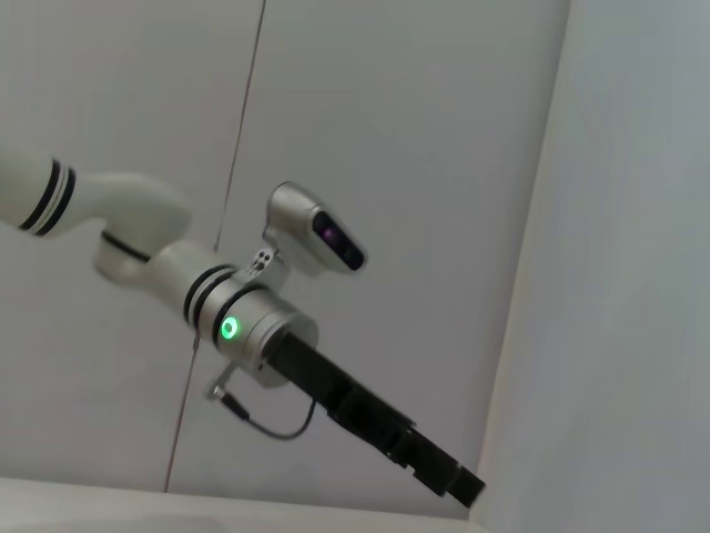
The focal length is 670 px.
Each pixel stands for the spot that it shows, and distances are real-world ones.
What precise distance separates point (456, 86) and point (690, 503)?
1.634ft

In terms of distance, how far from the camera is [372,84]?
76.2 cm

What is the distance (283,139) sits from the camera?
73.8cm

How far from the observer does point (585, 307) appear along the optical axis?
70.3 cm

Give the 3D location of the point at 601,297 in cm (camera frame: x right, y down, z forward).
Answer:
(24.2, 2.9, 68.5)

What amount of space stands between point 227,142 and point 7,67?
219mm

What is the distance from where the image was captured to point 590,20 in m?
0.77

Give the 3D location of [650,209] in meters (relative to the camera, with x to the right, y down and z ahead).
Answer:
(0.275, -0.056, 0.646)

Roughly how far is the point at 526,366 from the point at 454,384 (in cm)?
9.5

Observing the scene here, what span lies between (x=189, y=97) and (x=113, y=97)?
2.90 inches

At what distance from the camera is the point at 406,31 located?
0.77 metres

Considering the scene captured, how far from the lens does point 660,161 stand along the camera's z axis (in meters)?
0.65

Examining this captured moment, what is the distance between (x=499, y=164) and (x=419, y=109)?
12.2 centimetres

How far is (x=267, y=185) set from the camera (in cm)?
73.7

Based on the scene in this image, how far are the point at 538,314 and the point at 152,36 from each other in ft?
1.69

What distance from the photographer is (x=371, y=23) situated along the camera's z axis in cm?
75.5

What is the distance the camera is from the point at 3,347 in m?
0.67

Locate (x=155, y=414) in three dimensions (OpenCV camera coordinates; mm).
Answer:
(-221, 157, 722)
